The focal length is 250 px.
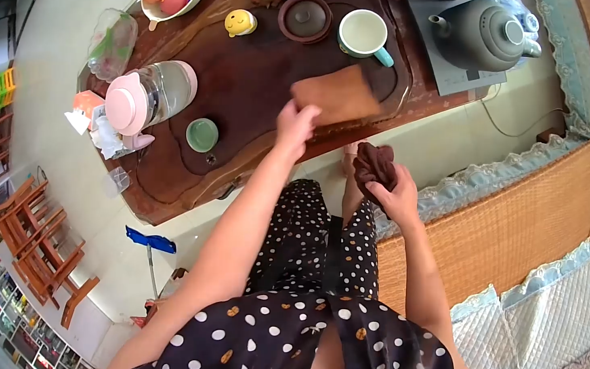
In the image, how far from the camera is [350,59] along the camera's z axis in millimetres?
455

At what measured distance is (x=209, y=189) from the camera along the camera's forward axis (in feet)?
2.112

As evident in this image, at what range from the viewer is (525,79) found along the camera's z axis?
677 millimetres

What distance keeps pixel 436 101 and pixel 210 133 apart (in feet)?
1.756

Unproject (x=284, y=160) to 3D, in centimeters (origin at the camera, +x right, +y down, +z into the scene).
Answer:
(-1.7, -3.7, 38.6)

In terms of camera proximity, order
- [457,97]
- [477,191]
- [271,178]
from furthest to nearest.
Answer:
[477,191], [457,97], [271,178]

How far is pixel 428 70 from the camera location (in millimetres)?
511

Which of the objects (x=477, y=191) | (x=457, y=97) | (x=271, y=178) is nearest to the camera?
(x=271, y=178)

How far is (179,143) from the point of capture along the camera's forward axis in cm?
59.1

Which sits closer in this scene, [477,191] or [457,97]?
[457,97]

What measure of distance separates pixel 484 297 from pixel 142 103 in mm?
1376

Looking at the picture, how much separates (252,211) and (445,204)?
2.438 feet

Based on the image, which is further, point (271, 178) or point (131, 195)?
point (131, 195)

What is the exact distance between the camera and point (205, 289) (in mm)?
253

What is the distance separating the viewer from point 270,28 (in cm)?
45.6

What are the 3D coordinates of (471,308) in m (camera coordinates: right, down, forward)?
(0.805, 0.573, 0.819)

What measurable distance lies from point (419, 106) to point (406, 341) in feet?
1.659

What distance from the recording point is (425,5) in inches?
14.20

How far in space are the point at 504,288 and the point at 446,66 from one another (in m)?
1.013

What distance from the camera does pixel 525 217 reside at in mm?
603

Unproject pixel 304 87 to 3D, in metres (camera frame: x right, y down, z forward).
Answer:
(0.014, -0.176, 0.424)

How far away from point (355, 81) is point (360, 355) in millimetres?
453
